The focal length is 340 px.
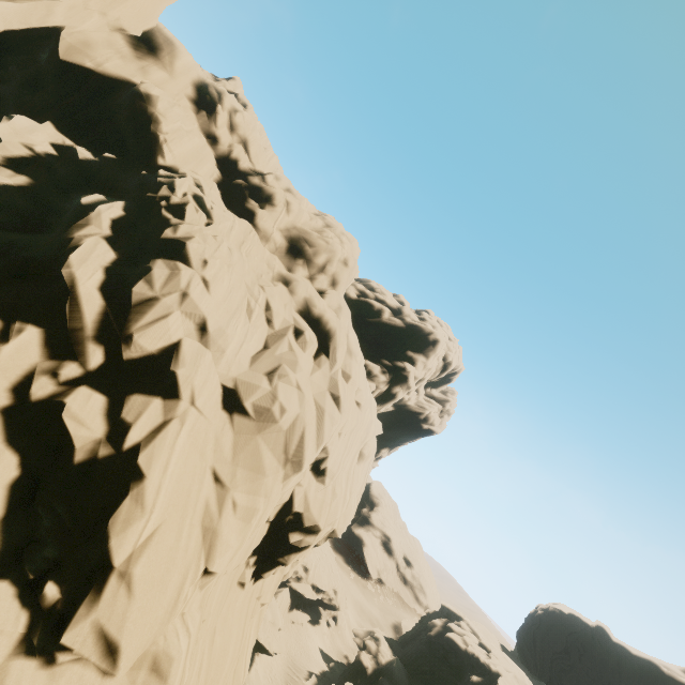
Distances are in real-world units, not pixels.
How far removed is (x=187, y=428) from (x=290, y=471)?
4.56 m

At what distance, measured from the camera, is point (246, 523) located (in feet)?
40.0

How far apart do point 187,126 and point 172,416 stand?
2207 centimetres

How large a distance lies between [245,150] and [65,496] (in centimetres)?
2855

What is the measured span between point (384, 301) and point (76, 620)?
37001 mm

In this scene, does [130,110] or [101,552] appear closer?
[101,552]

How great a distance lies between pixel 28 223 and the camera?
13680 mm

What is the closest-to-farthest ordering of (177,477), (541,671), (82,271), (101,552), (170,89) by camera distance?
(101,552)
(177,477)
(82,271)
(170,89)
(541,671)

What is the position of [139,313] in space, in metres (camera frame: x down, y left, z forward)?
(-1.11, 7.63, 12.89)

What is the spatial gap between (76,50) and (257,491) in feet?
91.7

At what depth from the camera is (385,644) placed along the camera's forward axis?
157ft

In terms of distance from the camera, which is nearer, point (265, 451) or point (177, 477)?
point (177, 477)

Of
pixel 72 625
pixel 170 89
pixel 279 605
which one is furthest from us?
pixel 279 605

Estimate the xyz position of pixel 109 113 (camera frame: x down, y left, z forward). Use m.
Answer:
(-14.07, 14.34, 21.09)

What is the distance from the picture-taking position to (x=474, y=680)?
3834cm

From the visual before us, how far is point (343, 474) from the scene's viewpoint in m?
20.4

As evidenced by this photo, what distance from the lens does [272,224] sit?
2525cm

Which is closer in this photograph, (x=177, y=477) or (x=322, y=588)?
(x=177, y=477)

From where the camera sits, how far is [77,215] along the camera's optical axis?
13.9 m

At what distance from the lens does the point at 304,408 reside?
16312 mm

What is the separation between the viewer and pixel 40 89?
20.0 meters

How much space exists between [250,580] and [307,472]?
5585mm

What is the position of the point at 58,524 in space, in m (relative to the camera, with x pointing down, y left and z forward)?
(4.98, 7.76, 9.35)
